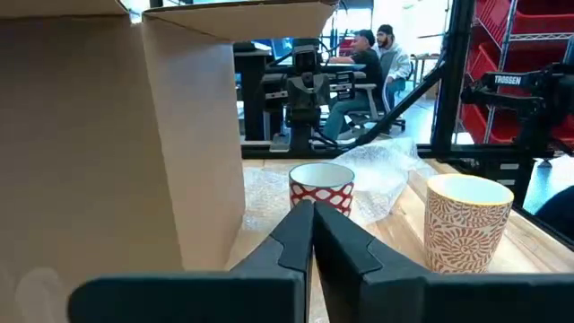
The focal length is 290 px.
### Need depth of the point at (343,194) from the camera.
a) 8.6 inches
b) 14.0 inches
b

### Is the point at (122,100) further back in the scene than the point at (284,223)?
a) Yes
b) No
a

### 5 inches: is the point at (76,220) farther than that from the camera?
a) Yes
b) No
a

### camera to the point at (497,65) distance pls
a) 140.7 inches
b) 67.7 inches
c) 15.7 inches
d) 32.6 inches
b

